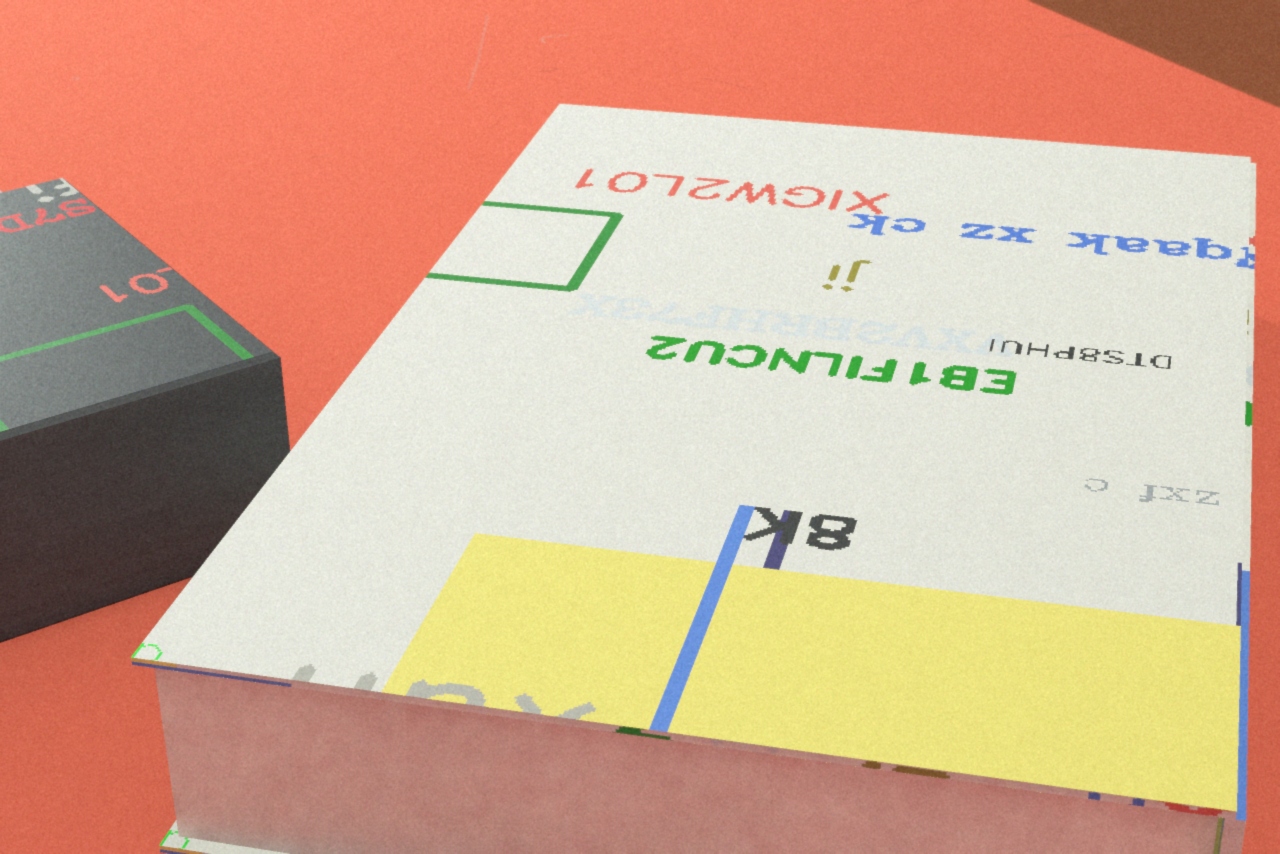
Which lies at the greater depth: the spot at (1259, 323) or the book at (758, 517)?
Answer:
spot at (1259, 323)
Does the gap between the lens and the spot at (828, 730) exceed 10 centimetres?
Answer:
yes
What distance is the spot at (556, 398) from the camera at (cm)? Leave out the unit.
Answer:
29.1
Range to the spot at (170, 373) (cm)? Leave out the unit.
Answer:
29.1
I'm wondering how far the spot at (828, 730) is from the spot at (170, 373). Measure in cm. Leave out the unit.
Answer:
11.0
How far is the spot at (565, 465) located from the book at (758, 517) (cm)? Leave out the unit.
Answer:
2.7
What's the depth to the spot at (565, 465) (cm)? Leave out the unit.
Answer:
27.6
